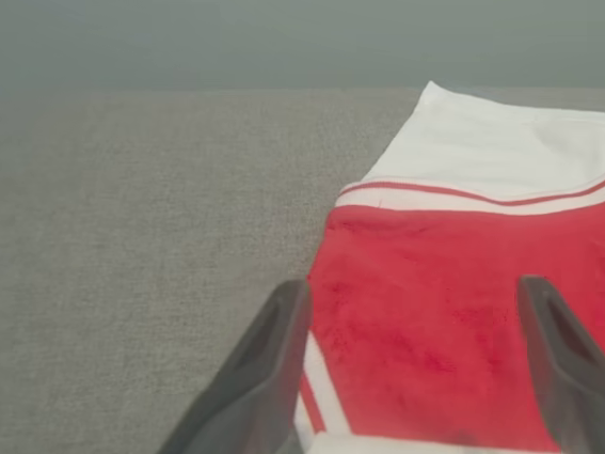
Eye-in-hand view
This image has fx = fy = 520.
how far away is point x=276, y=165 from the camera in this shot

Somewhere near 252 millimetres.

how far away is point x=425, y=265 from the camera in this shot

Somewhere near 185 millimetres.

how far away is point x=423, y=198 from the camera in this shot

Somewhere near 204 millimetres.

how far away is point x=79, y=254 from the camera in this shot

Somewhere near 213 millimetres.

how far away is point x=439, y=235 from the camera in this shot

Somewhere near 193 millimetres.

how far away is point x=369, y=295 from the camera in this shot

Somewhere near 173 millimetres.

